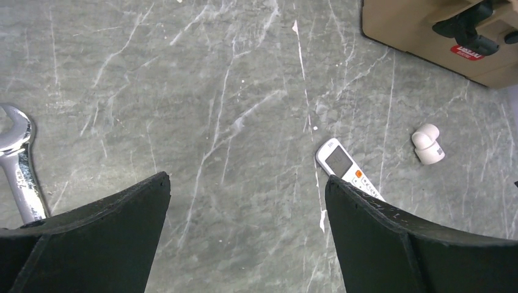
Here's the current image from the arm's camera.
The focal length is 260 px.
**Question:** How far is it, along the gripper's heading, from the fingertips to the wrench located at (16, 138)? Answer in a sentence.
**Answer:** Along where the gripper points, the separation between its tips and the wrench located at (16, 138) is 8.2 cm.

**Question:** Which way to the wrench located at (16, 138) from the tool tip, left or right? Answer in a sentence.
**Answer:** To reach the wrench located at (16, 138), the hand has to go left.

